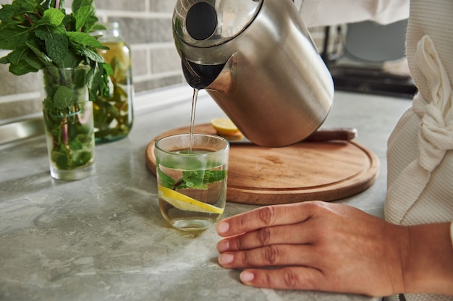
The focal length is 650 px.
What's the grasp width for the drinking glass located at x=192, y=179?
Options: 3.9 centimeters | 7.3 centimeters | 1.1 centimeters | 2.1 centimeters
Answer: 7.3 centimeters
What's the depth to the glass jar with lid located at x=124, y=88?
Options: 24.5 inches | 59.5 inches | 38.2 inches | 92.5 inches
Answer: 38.2 inches
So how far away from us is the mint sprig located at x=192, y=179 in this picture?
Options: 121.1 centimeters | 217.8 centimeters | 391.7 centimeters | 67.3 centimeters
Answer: 67.3 centimeters
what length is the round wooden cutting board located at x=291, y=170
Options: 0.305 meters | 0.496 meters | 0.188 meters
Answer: 0.305 meters
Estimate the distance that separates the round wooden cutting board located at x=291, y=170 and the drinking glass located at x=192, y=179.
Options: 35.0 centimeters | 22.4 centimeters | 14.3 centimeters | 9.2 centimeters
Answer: 22.4 centimeters
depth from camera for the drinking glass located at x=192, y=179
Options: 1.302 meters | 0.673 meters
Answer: 0.673 meters
